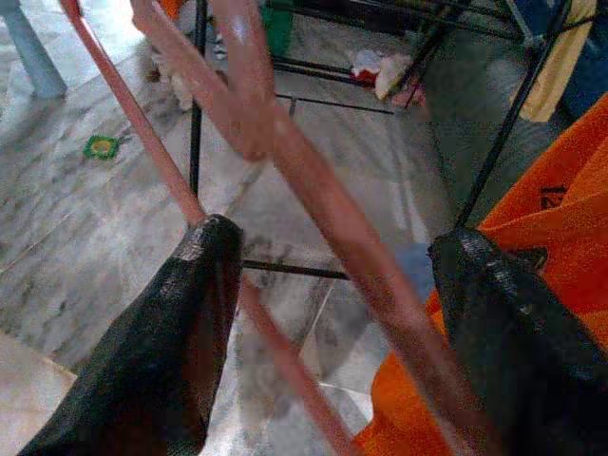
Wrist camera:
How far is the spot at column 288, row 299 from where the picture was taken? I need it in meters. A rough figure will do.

Approx. 0.81 meters

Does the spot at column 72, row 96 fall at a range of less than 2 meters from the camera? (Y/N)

Y

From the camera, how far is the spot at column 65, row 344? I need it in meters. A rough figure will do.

Approx. 0.68 meters

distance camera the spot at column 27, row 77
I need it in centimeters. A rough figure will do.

Approx. 103 centimeters

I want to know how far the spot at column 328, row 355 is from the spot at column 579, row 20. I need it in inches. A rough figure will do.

Approx. 28 inches

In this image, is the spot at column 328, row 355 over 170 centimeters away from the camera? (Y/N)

N

